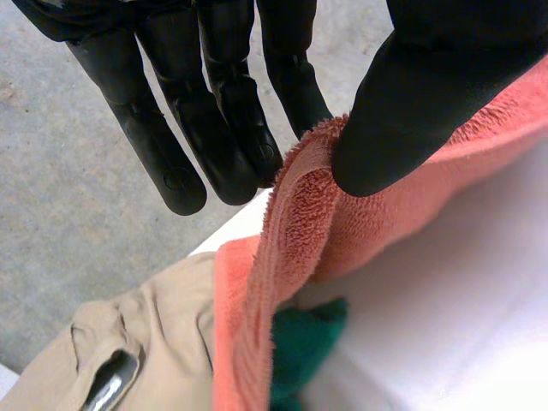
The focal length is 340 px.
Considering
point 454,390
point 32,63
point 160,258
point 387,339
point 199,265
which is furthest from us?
point 160,258

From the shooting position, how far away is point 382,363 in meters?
0.290

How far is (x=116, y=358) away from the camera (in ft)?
0.955

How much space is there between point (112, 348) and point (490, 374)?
0.301 metres

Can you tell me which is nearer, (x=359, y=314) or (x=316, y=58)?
(x=359, y=314)

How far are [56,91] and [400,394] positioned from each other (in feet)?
2.107

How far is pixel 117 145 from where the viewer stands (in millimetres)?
608

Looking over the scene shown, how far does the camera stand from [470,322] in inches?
11.12

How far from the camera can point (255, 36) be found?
680mm

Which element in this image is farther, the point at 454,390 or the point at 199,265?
the point at 199,265

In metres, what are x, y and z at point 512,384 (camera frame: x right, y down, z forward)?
(0.176, 0.131, 0.247)

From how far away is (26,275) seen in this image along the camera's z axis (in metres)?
0.582

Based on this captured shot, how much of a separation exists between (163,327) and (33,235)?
1.338 ft

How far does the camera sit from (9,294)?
57.7 cm

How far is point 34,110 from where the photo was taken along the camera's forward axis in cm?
54.4

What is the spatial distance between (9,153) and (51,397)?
0.414m

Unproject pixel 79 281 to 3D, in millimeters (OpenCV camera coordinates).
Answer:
(-364, 136, 622)
